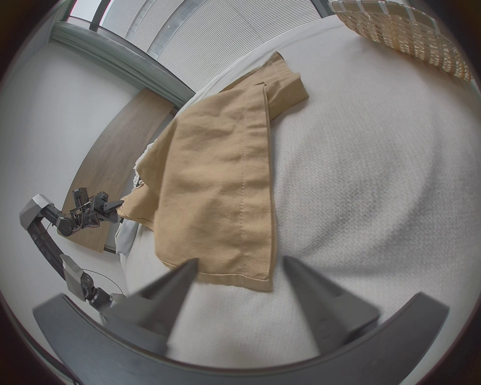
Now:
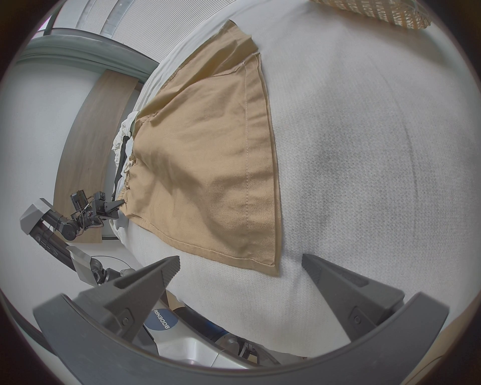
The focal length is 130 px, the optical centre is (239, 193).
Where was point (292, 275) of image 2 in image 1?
moved
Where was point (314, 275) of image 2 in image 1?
on the gripper
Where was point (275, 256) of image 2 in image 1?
moved
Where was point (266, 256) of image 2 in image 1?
moved
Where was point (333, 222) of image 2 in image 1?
moved
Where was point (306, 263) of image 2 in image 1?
on the gripper
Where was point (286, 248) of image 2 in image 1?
moved
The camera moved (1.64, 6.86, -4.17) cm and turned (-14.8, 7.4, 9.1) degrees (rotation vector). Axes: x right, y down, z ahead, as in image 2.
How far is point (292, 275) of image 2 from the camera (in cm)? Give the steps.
Match in image 1: it moved, so can't triangulate
Depth by eye ≈ 7.8 cm
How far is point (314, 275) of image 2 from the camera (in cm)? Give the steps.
Match in image 1: it moves with the camera, so can't triangulate
Depth by eye ≈ 6.5 cm
